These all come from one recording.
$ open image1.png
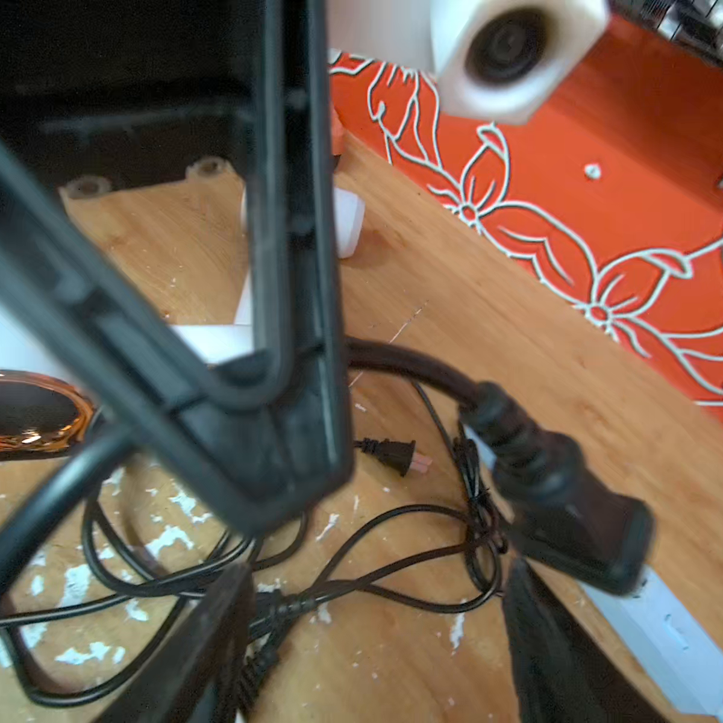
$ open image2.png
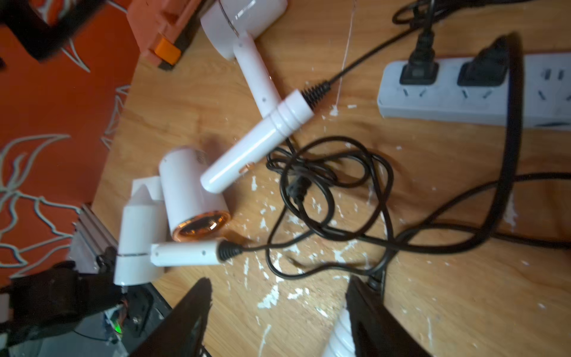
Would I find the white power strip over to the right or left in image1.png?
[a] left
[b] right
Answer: b
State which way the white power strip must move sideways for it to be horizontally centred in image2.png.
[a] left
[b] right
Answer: a
